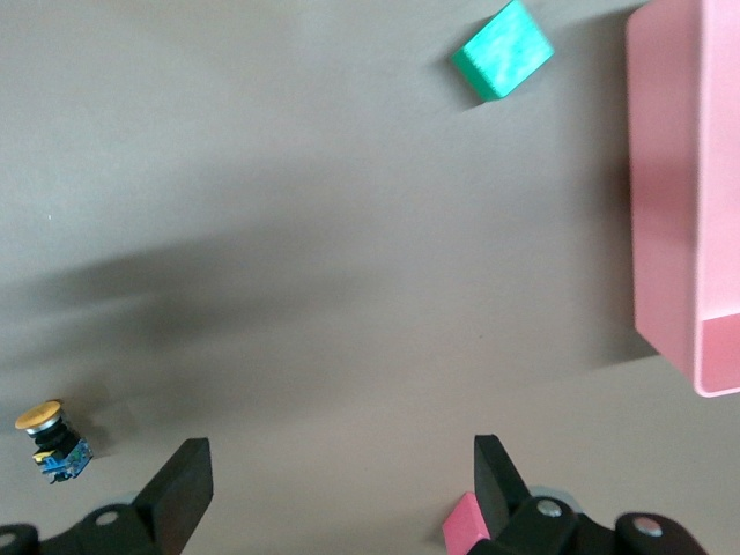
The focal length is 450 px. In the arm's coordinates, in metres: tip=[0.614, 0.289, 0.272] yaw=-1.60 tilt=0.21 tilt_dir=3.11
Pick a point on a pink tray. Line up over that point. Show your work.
Pink tray: at (682, 41)
Spot straight below the gripper: (357, 251)
Offset right in the image ≈ 0.226 m
Offset up in the image ≈ 0.165 m
Image right, in the arm's axes = (cos(yaw), sin(yaw)) = (cos(-1.60), sin(-1.60)) = (-0.029, -1.000)
Image up, in the arm's axes = (-sin(yaw), cos(yaw)) = (1.000, -0.029)
Move = offset right × image right + offset up × image up = 0.226 × (-0.029, -1.000) + 0.165 × (1.000, -0.029) = (0.158, -0.231) m
Target = tip + move = (0.614, 0.289) + (0.158, -0.231) = (0.772, 0.058) m
Distance to move = √(0.158² + (-0.231)²) = 0.280 m
Lined up to begin with (within 0.02 m)? 0.280 ≥ 0.02, so no
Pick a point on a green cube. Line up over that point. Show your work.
Green cube: at (510, 49)
Spot straight below the gripper: (357, 251)
Offset right in the image ≈ 0.116 m
Offset up in the image ≈ 0.164 m
Image right, in the arm's axes = (cos(yaw), sin(yaw)) = (cos(-1.60), sin(-1.60)) = (-0.029, -1.000)
Image up, in the arm's axes = (-sin(yaw), cos(yaw)) = (1.000, -0.029)
Move = offset right × image right + offset up × image up = 0.116 × (-0.029, -1.000) + 0.164 × (1.000, -0.029) = (0.161, -0.121) m
Target = tip + move = (0.614, 0.289) + (0.161, -0.121) = (0.775, 0.168) m
Distance to move = √(0.161² + (-0.121)²) = 0.201 m
Lined up to begin with (within 0.02 m)? 0.201 ≥ 0.02, so no
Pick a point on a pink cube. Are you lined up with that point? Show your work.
Pink cube: at (464, 528)
Spot straight below the gripper: (357, 251)
Offset right in the image ≈ 0.112 m
Offset up in the image ≈ -0.314 m
Image right, in the arm's axes = (cos(yaw), sin(yaw)) = (cos(-1.60), sin(-1.60)) = (-0.029, -1.000)
Image up, in the arm's axes = (-sin(yaw), cos(yaw)) = (1.000, -0.029)
Move = offset right × image right + offset up × image up = 0.112 × (-0.029, -1.000) + (-0.314) × (1.000, -0.029) = (-0.317, -0.103) m
Target = tip + move = (0.614, 0.289) + (-0.317, -0.103) = (0.297, 0.186) m
Distance to move = √((-0.317)² + (-0.103)²) = 0.333 m
Lined up (within 0.02 m)? 0.333 ≥ 0.02, so no
